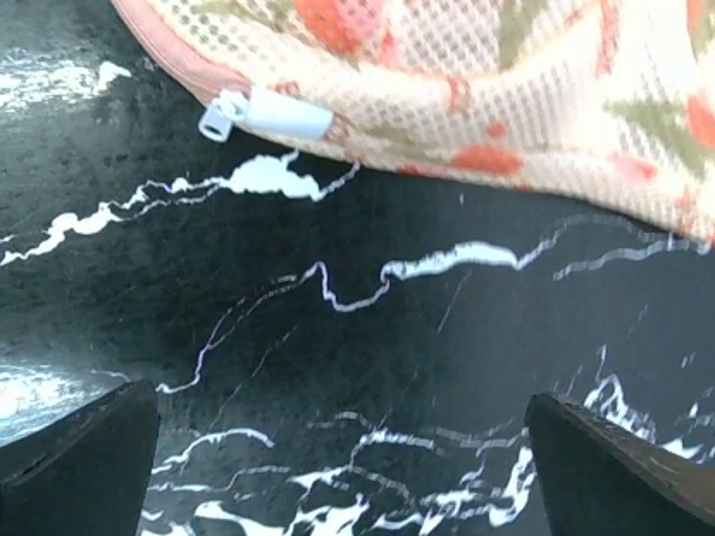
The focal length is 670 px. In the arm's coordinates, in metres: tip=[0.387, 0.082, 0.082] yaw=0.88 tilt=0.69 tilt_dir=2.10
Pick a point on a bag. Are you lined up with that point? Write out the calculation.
Bag: at (683, 66)
Where the gripper would land if lowered vertically: (286, 332)
Gap right in the image ≈ 0.109 m
Gap up in the image ≈ 0.082 m
Image right, in the arm's axes = (cos(yaw), sin(yaw)) = (cos(0.88), sin(0.88)) = (0.637, 0.771)
Image up, in the arm's axes = (-sin(yaw), cos(yaw)) = (-0.771, 0.637)
Move = gap right × image right + gap up × image up = 0.109 × (0.637, 0.771) + 0.082 × (-0.771, 0.637) = (0.006, 0.136) m
New position = tip + move = (0.387, 0.082) + (0.006, 0.136) = (0.393, 0.218) m
Length of the move = √(0.006² + 0.136²) = 0.136 m
Lined up (within 0.02 m)? 0.136 ≥ 0.02, so no
